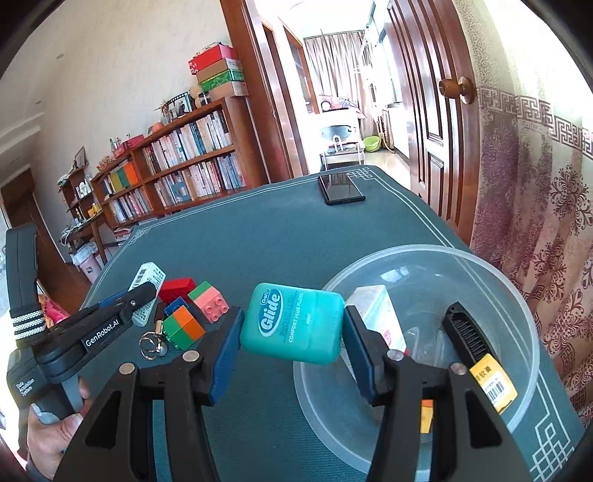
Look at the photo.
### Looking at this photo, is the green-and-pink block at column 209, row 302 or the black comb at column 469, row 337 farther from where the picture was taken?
green-and-pink block

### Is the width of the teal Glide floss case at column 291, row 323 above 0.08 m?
Nope

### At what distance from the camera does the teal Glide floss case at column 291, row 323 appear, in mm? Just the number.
106

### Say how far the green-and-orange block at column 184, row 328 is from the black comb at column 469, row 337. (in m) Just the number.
0.285

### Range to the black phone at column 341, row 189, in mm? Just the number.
450

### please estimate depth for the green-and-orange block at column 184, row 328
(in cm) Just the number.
22.4

